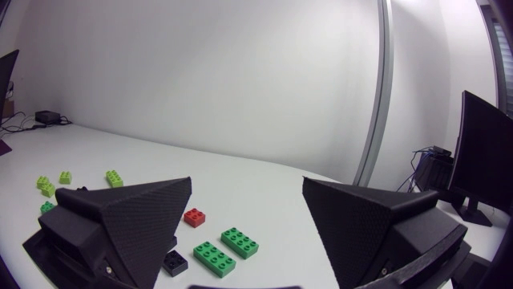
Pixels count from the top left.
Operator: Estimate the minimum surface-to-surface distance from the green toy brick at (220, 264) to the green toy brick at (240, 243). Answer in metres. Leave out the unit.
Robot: 0.031
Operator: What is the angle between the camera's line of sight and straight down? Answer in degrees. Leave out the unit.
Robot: 77
